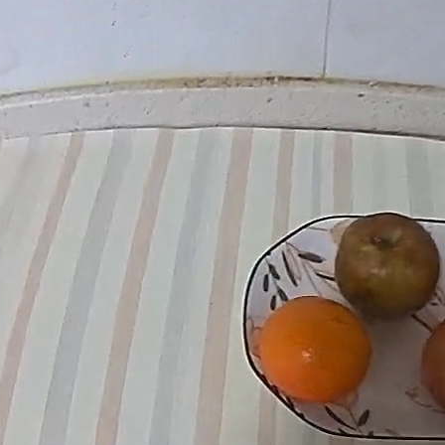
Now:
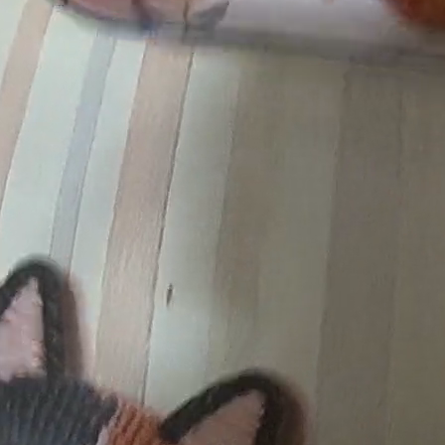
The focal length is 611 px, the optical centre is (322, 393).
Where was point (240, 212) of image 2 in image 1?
out of view
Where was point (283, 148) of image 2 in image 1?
out of view
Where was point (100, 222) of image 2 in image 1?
out of view
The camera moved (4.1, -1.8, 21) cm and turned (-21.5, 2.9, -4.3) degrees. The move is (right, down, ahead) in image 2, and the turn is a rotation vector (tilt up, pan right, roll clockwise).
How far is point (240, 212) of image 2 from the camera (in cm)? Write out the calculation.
Match in image 1: out of view, so can't triangulate
Depth ≈ 15.6 cm
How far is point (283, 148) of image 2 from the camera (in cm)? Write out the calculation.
Match in image 1: out of view, so can't triangulate
Depth ≈ 15.8 cm
